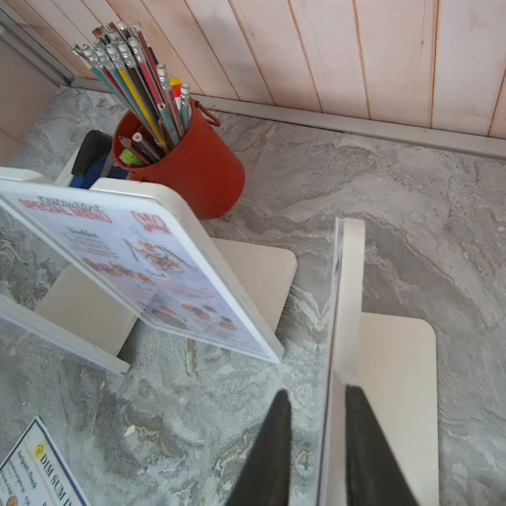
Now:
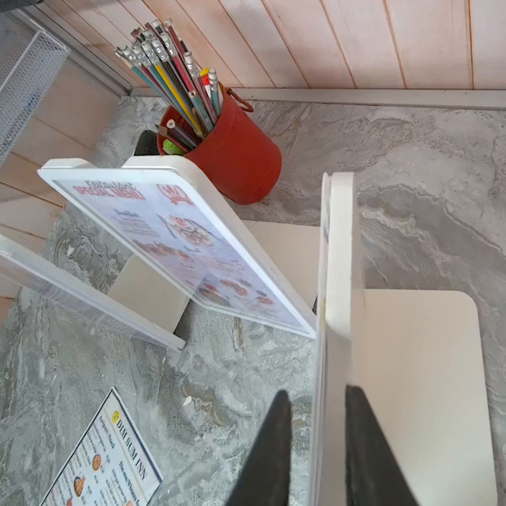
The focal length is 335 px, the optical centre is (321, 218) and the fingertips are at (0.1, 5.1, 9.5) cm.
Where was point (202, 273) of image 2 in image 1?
[161, 296]
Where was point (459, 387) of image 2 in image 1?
[414, 410]
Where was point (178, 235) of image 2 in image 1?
[143, 259]
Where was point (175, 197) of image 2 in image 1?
[151, 225]
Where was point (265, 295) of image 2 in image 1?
[229, 321]
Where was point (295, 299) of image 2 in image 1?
[260, 324]
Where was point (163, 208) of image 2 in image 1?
[132, 233]
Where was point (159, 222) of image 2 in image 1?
[123, 245]
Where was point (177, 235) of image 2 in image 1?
[141, 259]
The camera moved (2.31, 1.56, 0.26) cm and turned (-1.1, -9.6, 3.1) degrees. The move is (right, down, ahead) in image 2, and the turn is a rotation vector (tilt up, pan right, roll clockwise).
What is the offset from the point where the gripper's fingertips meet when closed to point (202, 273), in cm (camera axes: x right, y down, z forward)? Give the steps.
In image 1: (161, 296)
Lens distortion: small
With the camera's turn undone = (161, 296) rotated by (1.1, 9.6, -3.1) degrees = (230, 291)
Disparity in x = 230 - 202 = 28 px
Pixels from centre = 230 - 321 = -91 px
Depth = (focal length × move right - pixels from centre × move ahead) / disparity = (335 × 2.31 - (-91) × 0.26) / 28 = (773.85 - (-23.66)) / 28 = 797.51 / 28 = 28.5 cm
Right of the camera ≈ -10.1 cm
Down from the camera ≈ 4.4 cm
From the fingertips = (right, down, depth) - fingertips = (-10.1, 4.4, 28.5) - (0.1, 5.1, 9.5) = (-10.2, -0.7, 19.0) cm
Between the fingers? no
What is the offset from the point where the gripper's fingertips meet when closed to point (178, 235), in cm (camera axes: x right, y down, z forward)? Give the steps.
In image 1: (143, 259)
Lens distortion: small
With the camera's turn undone = (143, 259) rotated by (1.1, 9.6, -3.1) degrees = (212, 257)
Disparity in x = 212 - 178 = 34 px
Pixels from centre = 212 - 321 = -109 px
Depth = (focal length × move right - pixels from centre × move ahead) / disparity = (335 × 2.31 - (-109) × 0.26) / 34 = (773.85 - (-28.34)) / 34 = 802.19 / 34 = 23.6 cm
Right of the camera = (x - centre x) × depth / focal length = (178 - 321) × 23.6 / 335 = -10.1 cm
Down from the camera = (y - centre y) × depth / focal length = (235 - 218) × 23.6 / 335 = 1.2 cm
From the fingertips = (right, down, depth) - fingertips = (-10.1, 1.2, 23.6) - (0.1, 5.1, 9.5) = (-10.2, -3.9, 14.1) cm
Between the fingers? no
